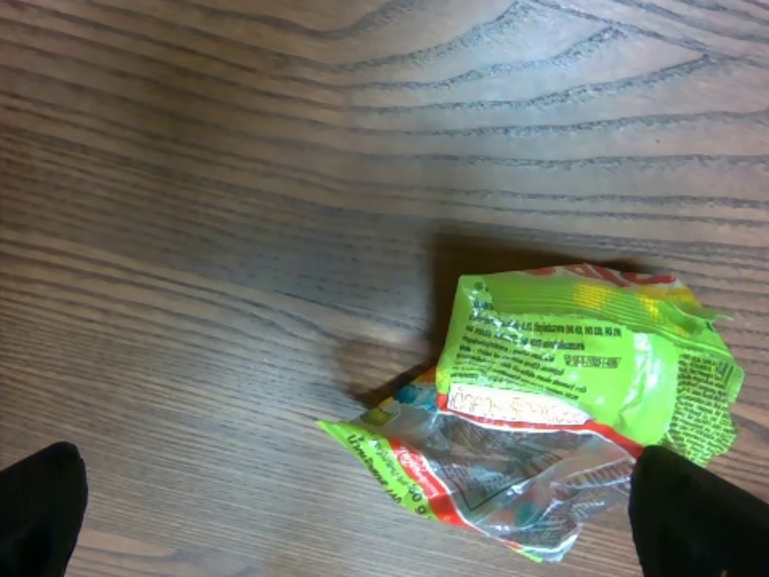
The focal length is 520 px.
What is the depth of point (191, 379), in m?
0.236
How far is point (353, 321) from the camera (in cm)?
21.9
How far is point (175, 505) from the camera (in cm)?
27.0
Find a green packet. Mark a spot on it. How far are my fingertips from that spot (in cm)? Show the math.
Where the fingertips would meet: at (346, 474), depth ≈ 9.5 cm
Green packet: at (574, 399), depth ≈ 16.8 cm
Forward = object depth − fingertip depth = 16.8 − 9.5 = 7.3 cm
Right of the fingertips ≈ 7.3 cm
Down from the fingertips ≈ 0.2 cm
Total distance = √(forward² + right² + down²) = √(7.3² + 7.3² + 0.2²) = 10.3 cm
